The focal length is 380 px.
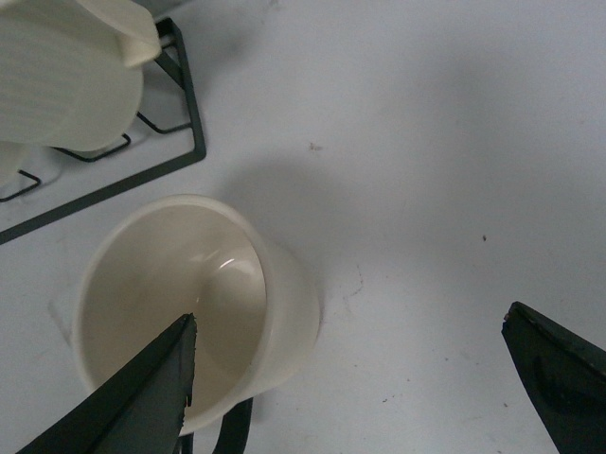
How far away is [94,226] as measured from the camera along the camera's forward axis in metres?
0.285

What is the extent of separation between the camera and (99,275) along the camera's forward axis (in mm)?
171

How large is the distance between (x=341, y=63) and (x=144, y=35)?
12.9 cm

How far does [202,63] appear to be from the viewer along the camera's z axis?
0.295 m

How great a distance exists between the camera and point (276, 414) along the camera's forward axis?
214 mm

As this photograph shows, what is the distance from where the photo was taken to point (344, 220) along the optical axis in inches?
9.03

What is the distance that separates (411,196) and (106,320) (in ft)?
0.571

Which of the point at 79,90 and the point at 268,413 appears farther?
the point at 268,413

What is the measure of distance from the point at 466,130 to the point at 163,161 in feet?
0.680

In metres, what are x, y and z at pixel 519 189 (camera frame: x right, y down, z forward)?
(0.119, -0.023, 0.205)

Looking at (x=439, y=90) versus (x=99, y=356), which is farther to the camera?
(x=439, y=90)

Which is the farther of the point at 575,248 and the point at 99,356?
the point at 575,248

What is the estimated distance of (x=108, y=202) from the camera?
0.943 feet

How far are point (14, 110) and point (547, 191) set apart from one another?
261mm

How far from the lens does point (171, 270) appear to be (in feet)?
0.730

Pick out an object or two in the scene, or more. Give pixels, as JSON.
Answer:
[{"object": "cup", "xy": [283, 283]}]

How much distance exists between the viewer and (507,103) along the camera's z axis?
219 millimetres

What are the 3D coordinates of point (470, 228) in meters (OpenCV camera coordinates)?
(0.092, -0.002, 0.208)
